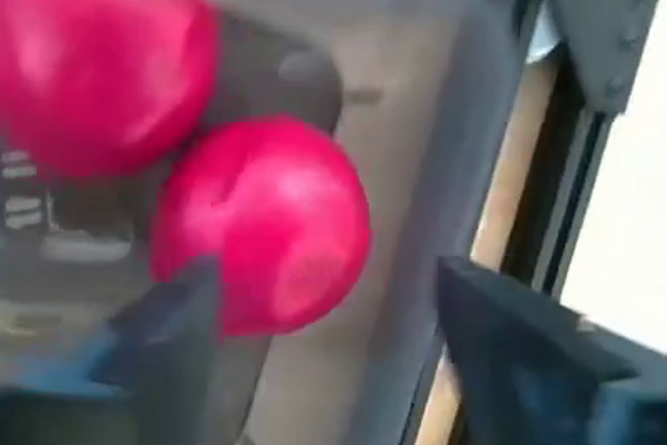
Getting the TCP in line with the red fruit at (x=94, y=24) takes 6 cm left and 5 cm up.
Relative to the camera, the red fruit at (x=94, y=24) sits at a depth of 13 cm.
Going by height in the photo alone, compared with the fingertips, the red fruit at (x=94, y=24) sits higher.
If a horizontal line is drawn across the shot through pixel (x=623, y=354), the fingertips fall above it.
